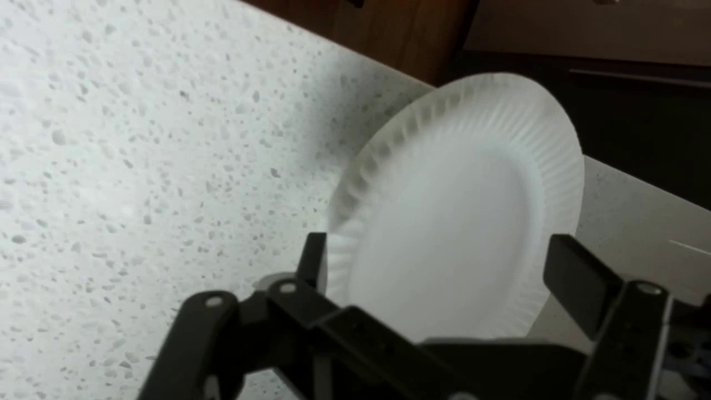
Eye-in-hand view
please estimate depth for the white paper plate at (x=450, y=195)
22.6 centimetres
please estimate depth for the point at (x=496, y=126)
22.0 centimetres
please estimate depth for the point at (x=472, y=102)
19.7 centimetres
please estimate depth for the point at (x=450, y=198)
22.7 centimetres
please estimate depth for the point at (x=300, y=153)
16.3 centimetres
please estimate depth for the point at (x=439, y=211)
22.6 centimetres
